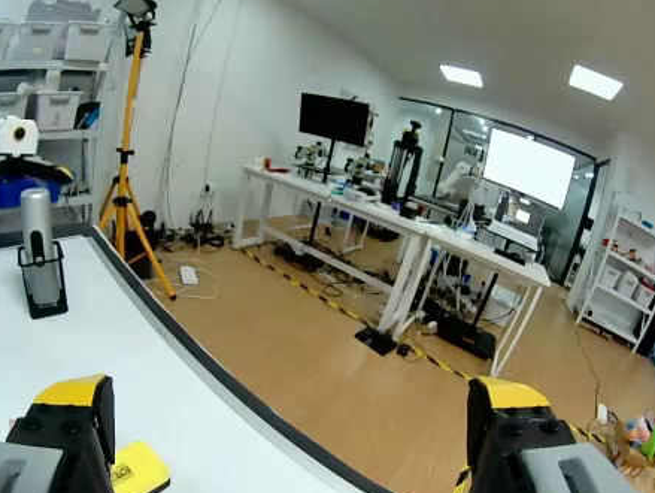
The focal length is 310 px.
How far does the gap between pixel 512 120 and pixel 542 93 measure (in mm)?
1171

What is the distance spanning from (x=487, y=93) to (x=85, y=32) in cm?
535.2

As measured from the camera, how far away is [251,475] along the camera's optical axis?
250 millimetres

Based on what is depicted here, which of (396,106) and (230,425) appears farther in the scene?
(396,106)

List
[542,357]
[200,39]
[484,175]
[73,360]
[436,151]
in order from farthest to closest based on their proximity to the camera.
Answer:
[436,151]
[200,39]
[542,357]
[484,175]
[73,360]

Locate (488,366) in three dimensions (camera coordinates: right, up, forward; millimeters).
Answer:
(1133, -815, 1860)

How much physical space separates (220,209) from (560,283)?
5520 mm

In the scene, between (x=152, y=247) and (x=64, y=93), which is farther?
(x=152, y=247)

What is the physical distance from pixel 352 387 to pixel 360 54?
4.509 meters

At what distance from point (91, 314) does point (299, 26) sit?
3781 millimetres

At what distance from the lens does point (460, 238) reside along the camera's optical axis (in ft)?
5.893

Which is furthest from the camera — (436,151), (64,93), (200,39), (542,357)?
(436,151)

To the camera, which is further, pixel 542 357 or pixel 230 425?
pixel 542 357

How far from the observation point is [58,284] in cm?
36.6

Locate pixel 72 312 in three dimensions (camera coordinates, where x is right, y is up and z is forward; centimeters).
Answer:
(-40.1, -10.8, 37.1)

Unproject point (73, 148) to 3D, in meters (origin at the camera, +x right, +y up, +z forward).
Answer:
(-1.805, 0.721, 1.642)

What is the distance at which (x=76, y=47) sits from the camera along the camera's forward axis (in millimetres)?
1051

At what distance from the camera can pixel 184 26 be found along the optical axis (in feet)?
6.578

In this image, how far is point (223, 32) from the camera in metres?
2.331

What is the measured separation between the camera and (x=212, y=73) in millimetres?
2440

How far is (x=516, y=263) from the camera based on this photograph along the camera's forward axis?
1.583m

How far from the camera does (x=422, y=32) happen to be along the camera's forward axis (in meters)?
3.003

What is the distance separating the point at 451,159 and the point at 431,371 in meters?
4.541
